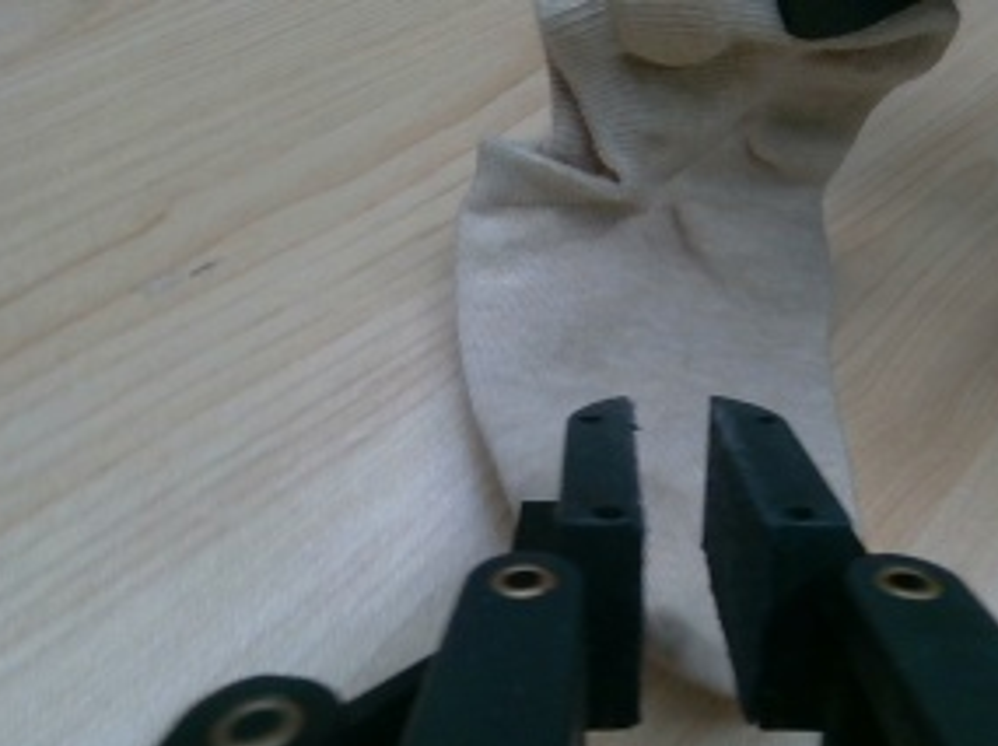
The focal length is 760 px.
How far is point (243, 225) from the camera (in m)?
0.181
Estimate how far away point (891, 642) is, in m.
0.062
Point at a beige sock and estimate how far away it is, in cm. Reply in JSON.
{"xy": [642, 271], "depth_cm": 17.7}
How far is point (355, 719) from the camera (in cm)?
6.3
